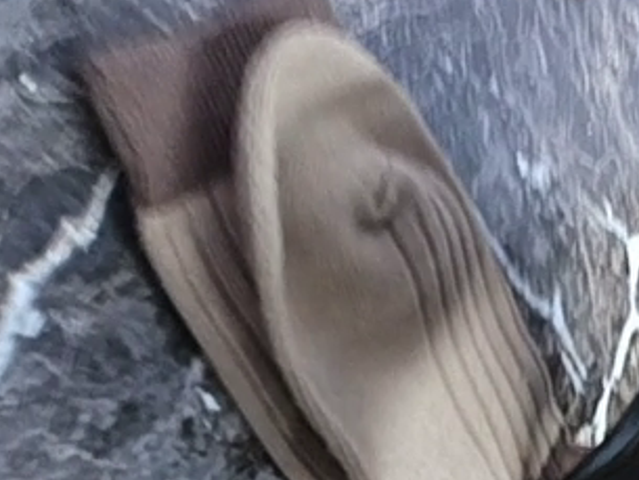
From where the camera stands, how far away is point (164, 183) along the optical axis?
123 millimetres

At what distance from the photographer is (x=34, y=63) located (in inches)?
4.55

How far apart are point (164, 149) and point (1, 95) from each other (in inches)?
1.20

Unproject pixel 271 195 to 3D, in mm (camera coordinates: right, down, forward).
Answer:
(-8, -8, 126)

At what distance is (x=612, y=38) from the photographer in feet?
0.911

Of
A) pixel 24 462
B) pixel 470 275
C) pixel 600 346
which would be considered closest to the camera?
pixel 24 462

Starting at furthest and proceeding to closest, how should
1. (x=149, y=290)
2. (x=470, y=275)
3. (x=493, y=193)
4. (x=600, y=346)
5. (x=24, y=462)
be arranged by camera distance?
1. (x=600, y=346)
2. (x=493, y=193)
3. (x=470, y=275)
4. (x=149, y=290)
5. (x=24, y=462)

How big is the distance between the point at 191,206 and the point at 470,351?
0.240 feet

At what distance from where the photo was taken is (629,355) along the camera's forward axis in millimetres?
234

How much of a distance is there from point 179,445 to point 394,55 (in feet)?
0.359

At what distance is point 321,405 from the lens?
128 mm

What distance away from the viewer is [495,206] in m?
0.194

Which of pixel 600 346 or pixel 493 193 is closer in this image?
pixel 493 193

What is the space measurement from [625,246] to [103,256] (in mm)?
194

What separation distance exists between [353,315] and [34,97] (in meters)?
0.072

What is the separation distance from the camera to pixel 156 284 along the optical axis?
0.406 ft

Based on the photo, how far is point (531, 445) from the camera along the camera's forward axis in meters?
0.171

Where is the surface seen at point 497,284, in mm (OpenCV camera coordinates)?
(43, 11, 172)

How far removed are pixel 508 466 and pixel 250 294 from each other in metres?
0.081

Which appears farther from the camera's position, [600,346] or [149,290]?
[600,346]

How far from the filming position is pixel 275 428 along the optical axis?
13.0 centimetres

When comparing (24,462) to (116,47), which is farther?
(116,47)

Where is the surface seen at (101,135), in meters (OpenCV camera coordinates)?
(-0.038, -0.019, 0.122)
